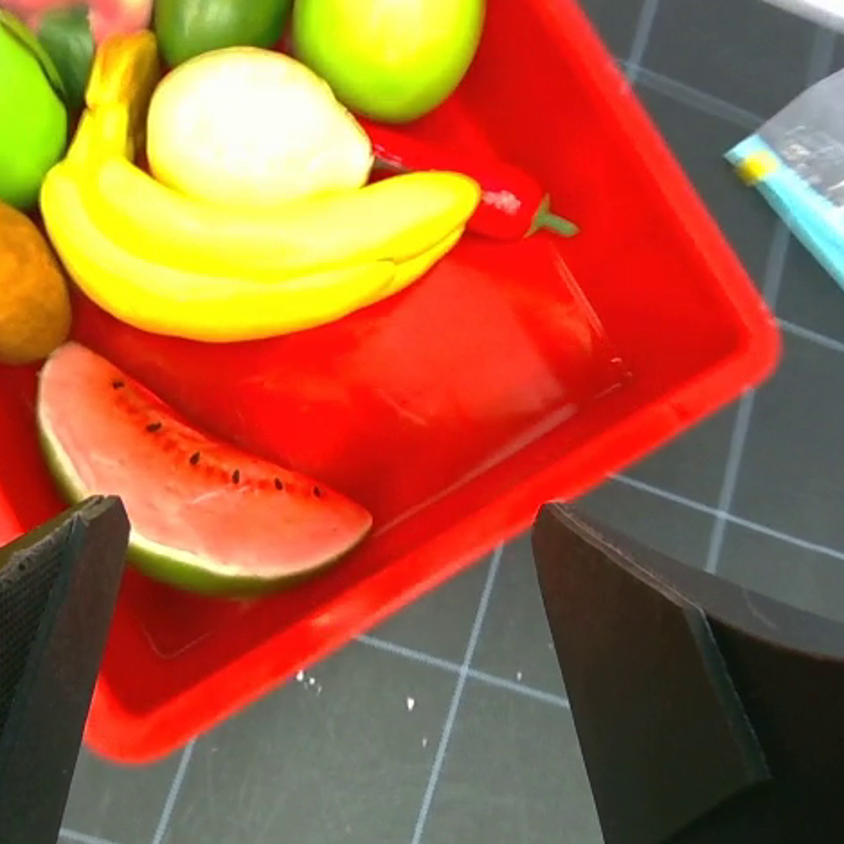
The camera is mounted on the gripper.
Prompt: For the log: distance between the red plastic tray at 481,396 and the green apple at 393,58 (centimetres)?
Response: 14.9

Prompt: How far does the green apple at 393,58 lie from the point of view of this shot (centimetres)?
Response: 28.4

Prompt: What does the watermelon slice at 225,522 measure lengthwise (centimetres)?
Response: 12.0

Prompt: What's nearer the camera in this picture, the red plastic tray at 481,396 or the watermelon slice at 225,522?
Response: watermelon slice

